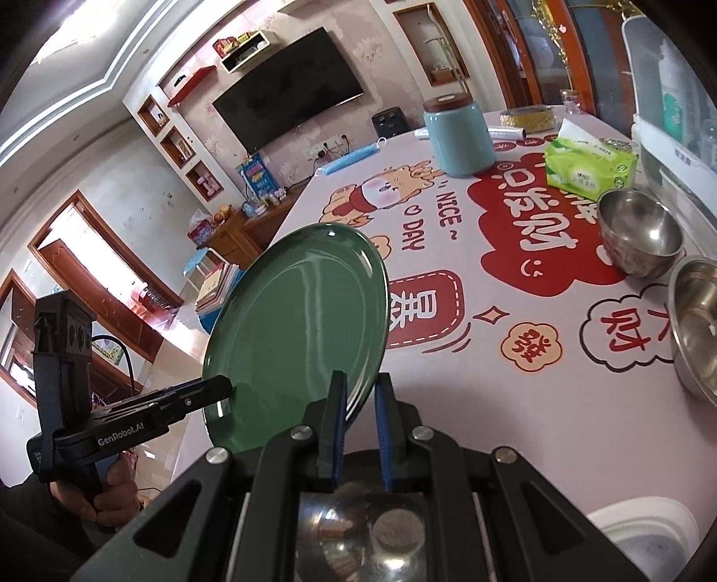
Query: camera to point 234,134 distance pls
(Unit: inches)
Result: 70.4 in
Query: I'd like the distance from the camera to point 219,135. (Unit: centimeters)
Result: 180.0 cm
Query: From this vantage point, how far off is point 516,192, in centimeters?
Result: 33.2 cm
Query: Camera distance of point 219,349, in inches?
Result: 7.8 in
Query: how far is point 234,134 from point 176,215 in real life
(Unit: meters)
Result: 1.787 m
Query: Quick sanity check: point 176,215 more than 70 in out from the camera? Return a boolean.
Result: true
